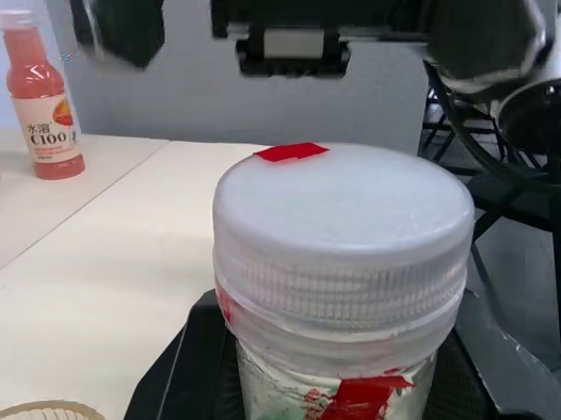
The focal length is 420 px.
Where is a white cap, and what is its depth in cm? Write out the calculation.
Location: (345, 222)
Edges: (214, 259), (466, 259)
Size in pixels = 466 - 214 = 252 px
True size: about 3.6 cm
Depth = focal length * true size / size in pixels = 420 * 3.6 / 252 = 6.0 cm
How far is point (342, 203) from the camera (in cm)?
5.9
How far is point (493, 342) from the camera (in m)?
0.06
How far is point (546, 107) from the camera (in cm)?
22.3
